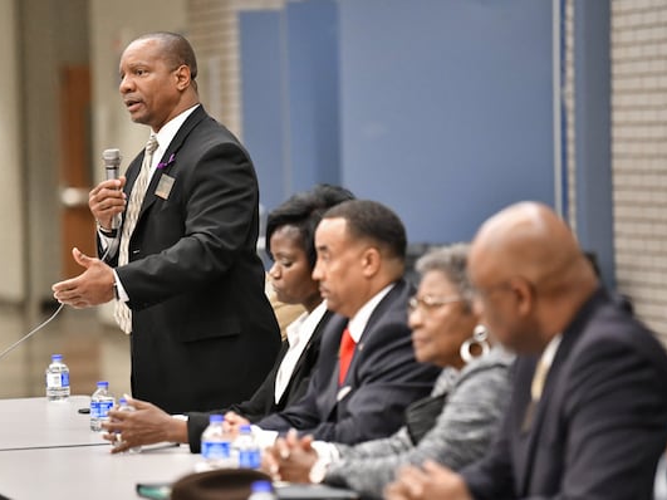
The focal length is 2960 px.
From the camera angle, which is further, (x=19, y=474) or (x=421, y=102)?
(x=421, y=102)

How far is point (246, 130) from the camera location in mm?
22779

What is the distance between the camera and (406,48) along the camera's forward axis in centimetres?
1714

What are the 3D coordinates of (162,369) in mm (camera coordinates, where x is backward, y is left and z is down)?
(-9631, 556, 390)

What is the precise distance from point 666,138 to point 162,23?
13.6m

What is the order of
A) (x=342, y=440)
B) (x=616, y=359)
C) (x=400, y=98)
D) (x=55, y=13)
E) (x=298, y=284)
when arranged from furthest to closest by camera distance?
(x=55, y=13) → (x=400, y=98) → (x=298, y=284) → (x=342, y=440) → (x=616, y=359)

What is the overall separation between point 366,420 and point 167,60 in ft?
9.35

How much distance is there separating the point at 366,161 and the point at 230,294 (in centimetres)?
867

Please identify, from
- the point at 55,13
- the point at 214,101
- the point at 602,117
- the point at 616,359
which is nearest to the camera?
the point at 616,359

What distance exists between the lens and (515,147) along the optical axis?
15409 mm

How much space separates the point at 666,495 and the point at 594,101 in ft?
32.0

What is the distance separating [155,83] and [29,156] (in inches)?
939

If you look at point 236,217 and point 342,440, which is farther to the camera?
point 236,217

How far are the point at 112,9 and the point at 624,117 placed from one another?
587 inches

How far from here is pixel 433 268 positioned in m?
6.60

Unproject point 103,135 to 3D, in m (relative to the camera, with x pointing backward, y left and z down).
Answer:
(-29.37, 2.28, -1.14)

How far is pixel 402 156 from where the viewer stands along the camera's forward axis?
17.3m

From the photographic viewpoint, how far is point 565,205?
1486 cm

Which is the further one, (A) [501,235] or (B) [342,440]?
(B) [342,440]

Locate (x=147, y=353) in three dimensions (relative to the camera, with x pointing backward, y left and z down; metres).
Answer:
(-9.69, 0.61, 0.34)

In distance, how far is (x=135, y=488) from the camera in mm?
7108

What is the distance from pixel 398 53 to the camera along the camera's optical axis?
56.7 feet

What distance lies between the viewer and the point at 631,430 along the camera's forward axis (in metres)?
4.96
